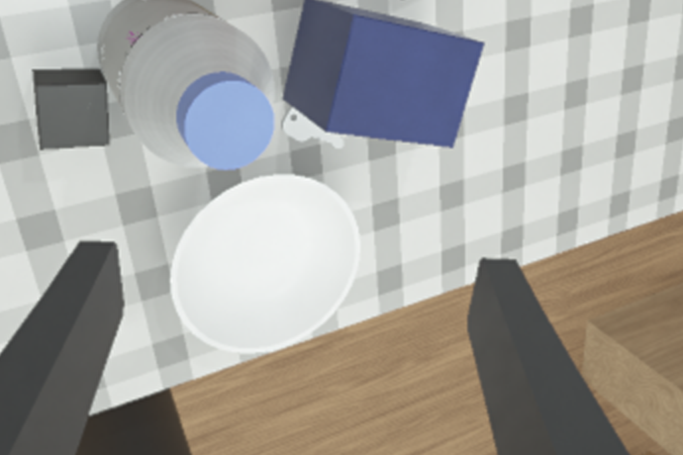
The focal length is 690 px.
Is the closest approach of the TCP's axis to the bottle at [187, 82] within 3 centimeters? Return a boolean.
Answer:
False
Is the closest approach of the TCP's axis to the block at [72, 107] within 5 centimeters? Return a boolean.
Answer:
False
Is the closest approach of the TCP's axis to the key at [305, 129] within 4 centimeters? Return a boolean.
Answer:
False
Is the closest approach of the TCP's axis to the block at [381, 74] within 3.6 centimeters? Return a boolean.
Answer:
False
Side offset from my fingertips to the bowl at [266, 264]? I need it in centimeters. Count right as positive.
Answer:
-3
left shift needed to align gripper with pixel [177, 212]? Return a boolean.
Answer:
True
